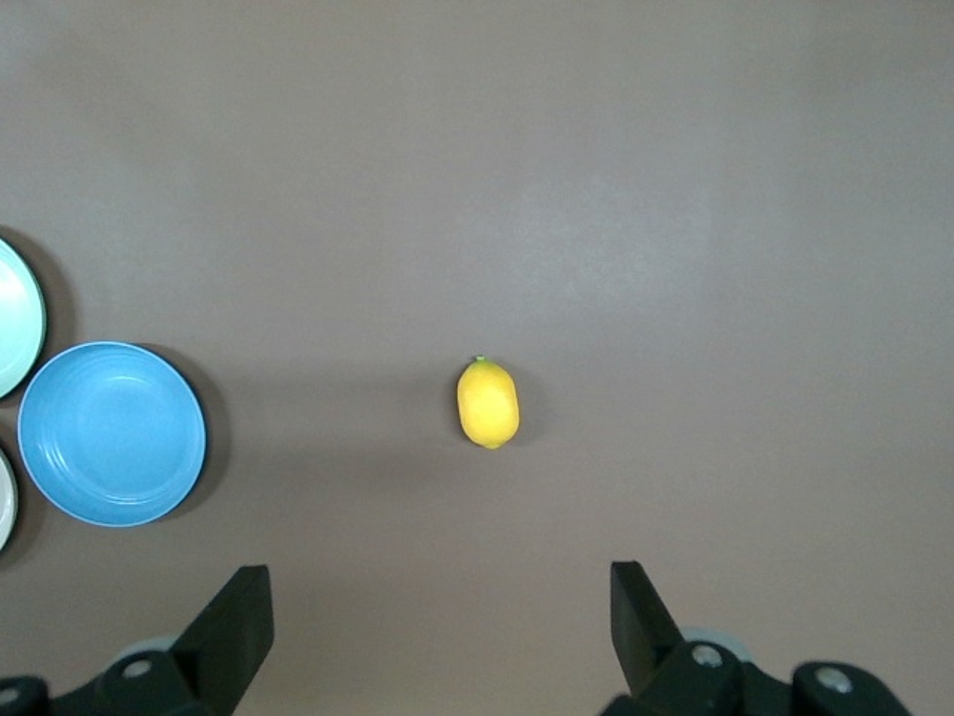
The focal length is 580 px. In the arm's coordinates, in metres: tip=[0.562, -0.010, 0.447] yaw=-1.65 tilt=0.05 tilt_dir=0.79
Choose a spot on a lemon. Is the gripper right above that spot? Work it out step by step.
Lemon: pixel (488, 406)
Going straight down, the gripper lands at: (482, 389)
Offset right in the image ≈ 0.005 m
Offset up in the image ≈ -0.017 m
Image right, in the arm's axes = (cos(yaw), sin(yaw)) = (cos(-1.65), sin(-1.65)) = (-0.079, -0.997)
Image up, in the arm's axes = (-sin(yaw), cos(yaw)) = (0.997, -0.079)
Move = offset right * image right + offset up * image up = 0.005 * (-0.079, -0.997) + (-0.017) * (0.997, -0.079) = (-0.017, -0.004) m
New position = tip + move = (0.562, -0.010) + (-0.017, -0.004) = (0.545, -0.014) m
Distance to move = sqrt((-0.017)^2 + (-0.004)^2) = 0.017 m
Lined up (within 0.02 m)? 0.017 < 0.02, so yes
